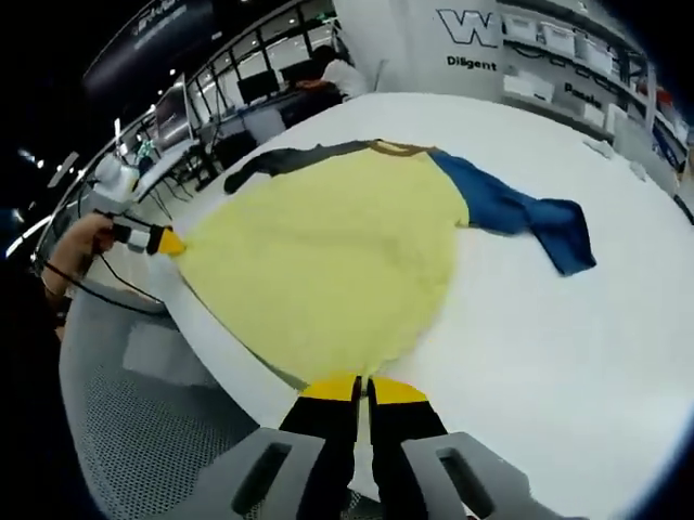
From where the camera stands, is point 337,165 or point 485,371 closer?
point 485,371

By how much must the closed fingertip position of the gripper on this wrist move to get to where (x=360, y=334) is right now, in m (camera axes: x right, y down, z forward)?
(-0.011, -0.004, 0.058)

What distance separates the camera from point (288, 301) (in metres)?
0.22

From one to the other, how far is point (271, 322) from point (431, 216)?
0.692 ft

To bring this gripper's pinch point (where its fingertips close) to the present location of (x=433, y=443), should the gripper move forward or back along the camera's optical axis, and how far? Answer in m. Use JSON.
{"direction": "back", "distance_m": 0.073}

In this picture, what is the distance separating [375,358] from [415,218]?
0.17 meters

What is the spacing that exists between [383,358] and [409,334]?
29 millimetres

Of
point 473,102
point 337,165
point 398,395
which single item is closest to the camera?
point 398,395

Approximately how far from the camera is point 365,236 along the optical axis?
25.3cm

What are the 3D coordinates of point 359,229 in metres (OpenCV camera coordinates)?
(0.000, -0.050, 0.262)

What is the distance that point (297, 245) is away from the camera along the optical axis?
26.6 centimetres

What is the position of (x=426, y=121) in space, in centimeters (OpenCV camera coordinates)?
(17.7, -39.8, 49.3)

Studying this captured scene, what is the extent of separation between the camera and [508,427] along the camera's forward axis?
0.12m

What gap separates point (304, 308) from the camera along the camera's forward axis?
0.21m

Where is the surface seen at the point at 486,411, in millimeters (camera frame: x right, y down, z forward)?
(97, 106, 132)

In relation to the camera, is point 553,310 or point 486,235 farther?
point 486,235

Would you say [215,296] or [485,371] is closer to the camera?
[485,371]

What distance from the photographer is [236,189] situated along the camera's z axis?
42.7 centimetres

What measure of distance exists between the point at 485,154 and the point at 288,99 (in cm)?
209.4

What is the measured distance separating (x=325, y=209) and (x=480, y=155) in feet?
1.02

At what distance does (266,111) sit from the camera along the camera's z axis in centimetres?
165.3

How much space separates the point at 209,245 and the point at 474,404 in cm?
38.3

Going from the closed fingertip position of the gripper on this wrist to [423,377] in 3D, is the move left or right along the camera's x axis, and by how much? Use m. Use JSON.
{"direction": "right", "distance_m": 0.038}

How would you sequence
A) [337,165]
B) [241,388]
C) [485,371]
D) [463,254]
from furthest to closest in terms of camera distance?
[337,165] → [463,254] → [241,388] → [485,371]

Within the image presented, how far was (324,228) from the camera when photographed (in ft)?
0.90

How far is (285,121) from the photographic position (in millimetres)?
1739

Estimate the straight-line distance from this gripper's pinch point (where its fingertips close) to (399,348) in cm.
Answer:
5.0
